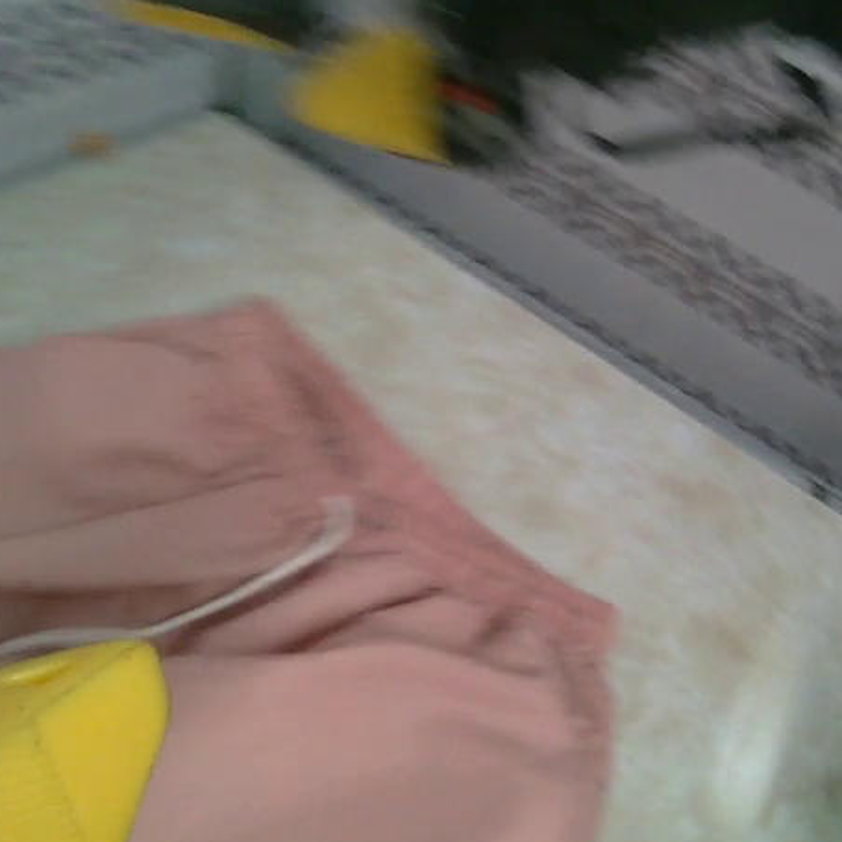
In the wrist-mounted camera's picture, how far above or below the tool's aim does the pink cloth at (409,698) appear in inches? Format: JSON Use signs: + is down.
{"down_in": 7.7}
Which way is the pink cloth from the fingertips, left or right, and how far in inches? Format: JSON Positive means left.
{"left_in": 2.2}
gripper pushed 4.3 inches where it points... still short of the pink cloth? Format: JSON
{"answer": true}
